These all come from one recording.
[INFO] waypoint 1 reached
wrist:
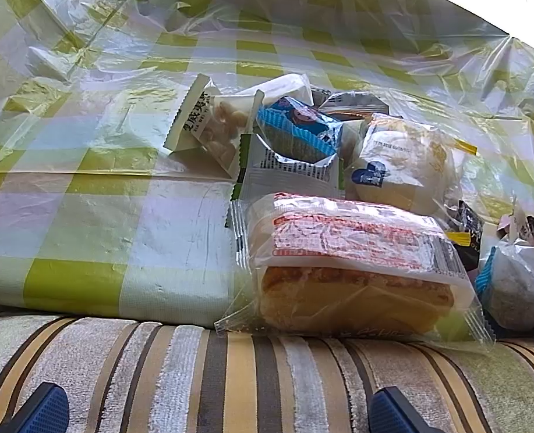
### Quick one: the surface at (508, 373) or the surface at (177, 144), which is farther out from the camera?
the surface at (177, 144)

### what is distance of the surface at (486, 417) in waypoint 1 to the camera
about 10.3 centimeters

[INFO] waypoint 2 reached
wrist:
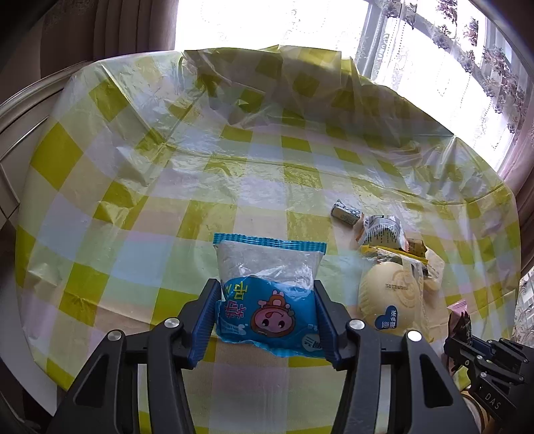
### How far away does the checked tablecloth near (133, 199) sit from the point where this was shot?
about 21.3 centimeters

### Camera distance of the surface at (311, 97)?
about 40.7 centimeters

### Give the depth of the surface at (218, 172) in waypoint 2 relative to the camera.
about 27.1 centimeters

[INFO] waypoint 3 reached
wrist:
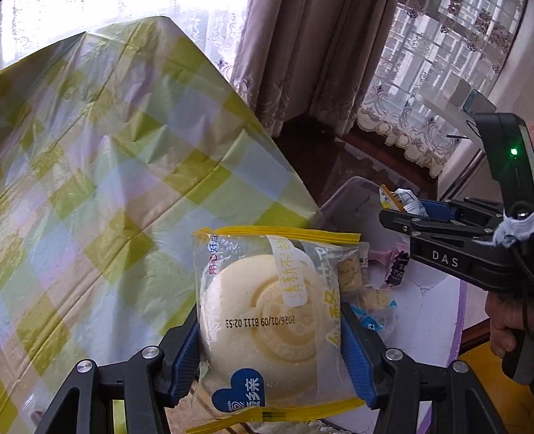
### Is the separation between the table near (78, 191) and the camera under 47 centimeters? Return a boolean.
true

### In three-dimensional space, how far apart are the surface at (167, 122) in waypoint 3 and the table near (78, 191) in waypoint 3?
about 13.4 centimeters

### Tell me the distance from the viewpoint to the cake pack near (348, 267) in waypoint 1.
about 14.4 centimeters

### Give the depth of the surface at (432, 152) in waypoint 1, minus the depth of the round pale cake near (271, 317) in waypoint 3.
14.9 centimeters

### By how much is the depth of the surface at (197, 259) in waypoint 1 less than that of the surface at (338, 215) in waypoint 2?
5.2 centimeters

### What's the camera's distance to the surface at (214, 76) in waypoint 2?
about 35.1 centimeters

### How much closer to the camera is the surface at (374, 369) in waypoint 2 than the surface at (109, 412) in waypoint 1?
4.8 centimeters

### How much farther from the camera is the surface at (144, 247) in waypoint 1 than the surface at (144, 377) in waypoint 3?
13.4 centimeters

